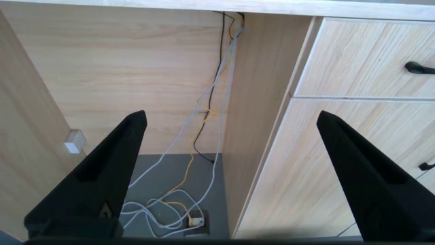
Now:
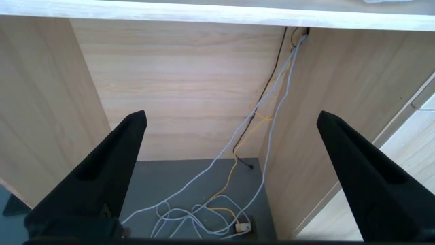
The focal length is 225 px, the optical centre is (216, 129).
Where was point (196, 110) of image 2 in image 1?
[149, 104]
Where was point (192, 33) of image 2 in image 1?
[129, 25]
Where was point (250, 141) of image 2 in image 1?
[210, 136]
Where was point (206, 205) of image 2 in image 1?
[161, 200]
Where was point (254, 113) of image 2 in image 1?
[209, 107]
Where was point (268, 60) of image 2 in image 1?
[212, 54]
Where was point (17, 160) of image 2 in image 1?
out of view
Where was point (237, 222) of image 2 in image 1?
[189, 217]
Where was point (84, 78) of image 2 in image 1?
[26, 70]
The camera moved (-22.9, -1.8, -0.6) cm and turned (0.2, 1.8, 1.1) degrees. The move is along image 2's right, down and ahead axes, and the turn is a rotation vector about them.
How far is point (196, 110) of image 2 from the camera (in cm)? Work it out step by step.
Match in image 1: (149, 104)
Lens distortion: small
With the camera's turn undone = (149, 104) rotated by (-0.2, -1.8, -1.1) degrees = (141, 106)
Shift in x = 141 - 196 = -55 px
Pixels from centre = 141 - 216 = -75 px
Depth = (focal length * move right - pixels from centre * move ahead) / shift = (225 * (-22.9) - (-75) * (-0.6)) / (-55) = (-5152.5 - 45) / (-55) = -5197.5 / (-55) = 94.5 cm
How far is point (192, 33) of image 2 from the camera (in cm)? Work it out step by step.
Match in image 1: (129, 25)
Lens distortion: small
With the camera's turn undone = (129, 25) rotated by (-0.2, -1.8, -1.1) degrees = (119, 26)
Shift in x = 119 - 192 = -73 px
Pixels from centre = 119 - 216 = -97 px
Depth = (focal length * move right - pixels from centre * move ahead) / shift = (225 * (-22.9) - (-97) * (-0.6)) / (-73) = (-5152.5 - 58.2) / (-73) = -5210.7 / (-73) = 71.4 cm
